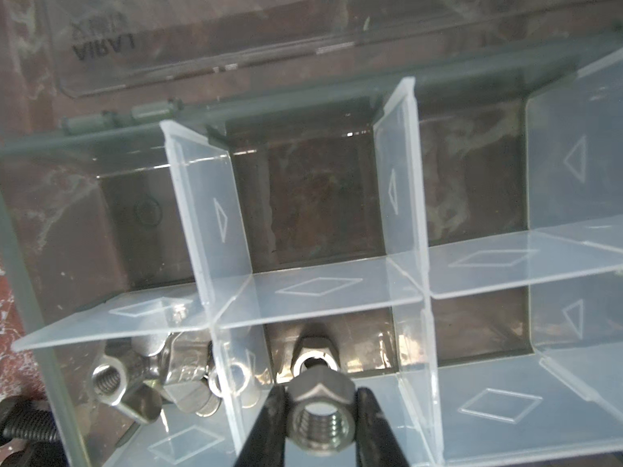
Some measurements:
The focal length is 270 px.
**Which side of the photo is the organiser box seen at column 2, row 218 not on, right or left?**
Right.

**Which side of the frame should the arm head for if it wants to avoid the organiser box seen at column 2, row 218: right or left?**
Right.

